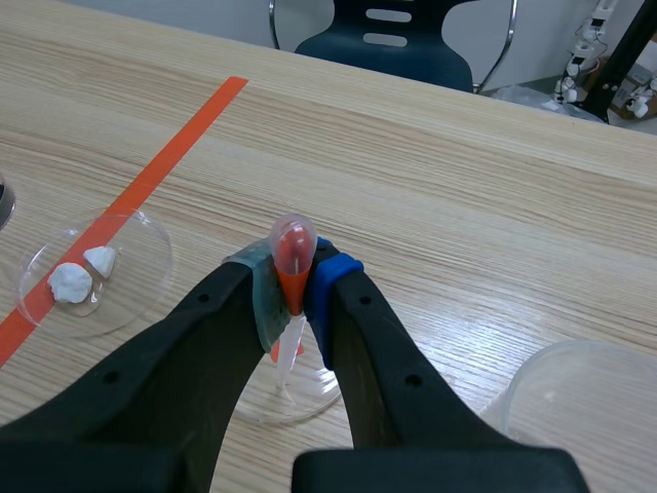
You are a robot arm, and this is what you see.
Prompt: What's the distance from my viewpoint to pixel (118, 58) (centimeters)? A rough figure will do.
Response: about 40cm

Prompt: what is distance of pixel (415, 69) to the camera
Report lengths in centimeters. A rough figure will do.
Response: about 92cm

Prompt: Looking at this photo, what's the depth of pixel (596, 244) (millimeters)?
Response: about 284mm

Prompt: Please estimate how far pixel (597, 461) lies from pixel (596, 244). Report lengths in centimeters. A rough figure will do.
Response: about 19cm

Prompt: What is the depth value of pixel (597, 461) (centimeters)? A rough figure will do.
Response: about 14cm

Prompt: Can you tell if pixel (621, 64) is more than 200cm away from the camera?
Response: no

